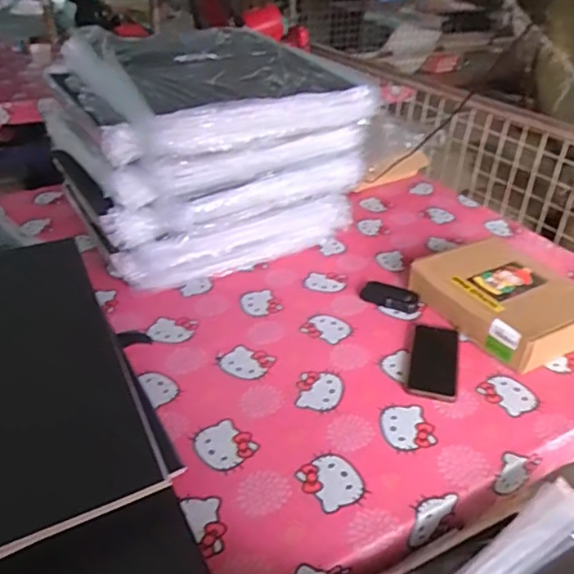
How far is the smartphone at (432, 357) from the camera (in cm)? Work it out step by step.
Edges: (432, 326), (432, 398)
Physical size across the line of sight: about 11.7 cm
Size in the image = 398 - 326 = 72 px
Focal length: about 540 px
Depth = focal length * physical size / size in the image = 540 * 11.7 / 72 = 87.8 cm
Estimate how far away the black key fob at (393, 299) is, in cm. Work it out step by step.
Edges: (360, 290), (419, 305)
Physical size across the line of sight: about 11.5 cm
Size in the image = sqrt((419 - 360)^2 + (305 - 290)^2) = 61 px
Depth = focal length * physical size / size in the image = 540 * 11.5 / 61 = 101.8 cm
